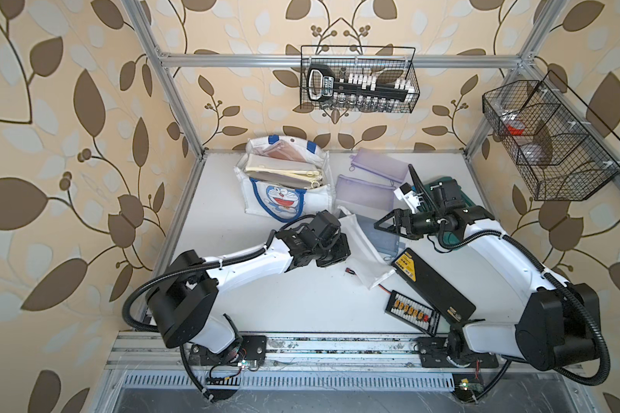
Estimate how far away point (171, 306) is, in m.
0.452
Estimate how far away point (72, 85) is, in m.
0.641
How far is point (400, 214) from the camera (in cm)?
71.9
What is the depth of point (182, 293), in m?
0.474
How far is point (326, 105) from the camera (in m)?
0.893
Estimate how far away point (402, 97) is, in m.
0.864
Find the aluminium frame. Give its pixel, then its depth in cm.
(279, 353), 76.2 cm
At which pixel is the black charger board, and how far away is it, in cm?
(425, 318), 79.4 cm
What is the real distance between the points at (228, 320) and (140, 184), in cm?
50.4
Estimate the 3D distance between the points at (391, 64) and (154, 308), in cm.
90.7
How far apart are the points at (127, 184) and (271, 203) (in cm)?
42.3
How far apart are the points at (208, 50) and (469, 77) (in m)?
0.907
